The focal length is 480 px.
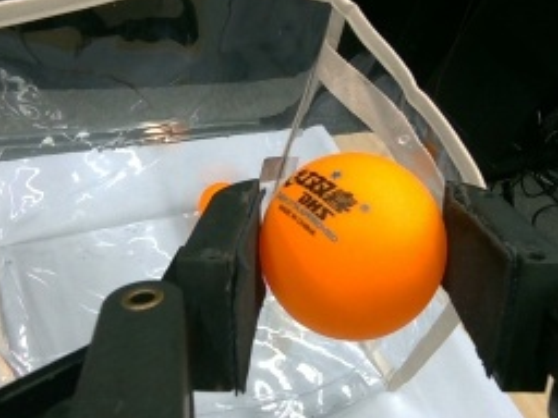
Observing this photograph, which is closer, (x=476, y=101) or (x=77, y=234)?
(x=77, y=234)

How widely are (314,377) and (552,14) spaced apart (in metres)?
1.245

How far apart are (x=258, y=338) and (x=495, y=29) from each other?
1.231 m

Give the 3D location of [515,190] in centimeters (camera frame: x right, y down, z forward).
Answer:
(82.0, -6.4, 158.4)

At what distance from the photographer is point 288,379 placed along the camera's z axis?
1.136ft

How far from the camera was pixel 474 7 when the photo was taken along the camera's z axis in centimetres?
123.7

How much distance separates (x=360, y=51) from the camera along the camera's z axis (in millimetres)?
287

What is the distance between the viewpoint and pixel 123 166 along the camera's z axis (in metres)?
0.430

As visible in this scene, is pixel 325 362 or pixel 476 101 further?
pixel 476 101

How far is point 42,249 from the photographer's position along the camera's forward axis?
36.8 cm

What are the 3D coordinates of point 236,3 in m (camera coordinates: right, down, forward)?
(-0.026, -0.125, 0.286)

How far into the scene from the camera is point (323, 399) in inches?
13.49

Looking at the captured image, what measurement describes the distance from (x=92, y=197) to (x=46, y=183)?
35 mm

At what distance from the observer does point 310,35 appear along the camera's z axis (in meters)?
0.316

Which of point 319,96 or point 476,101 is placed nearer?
point 319,96

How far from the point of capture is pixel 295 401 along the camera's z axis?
1.108 ft

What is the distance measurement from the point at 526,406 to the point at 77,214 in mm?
397

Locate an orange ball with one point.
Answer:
(354, 247)
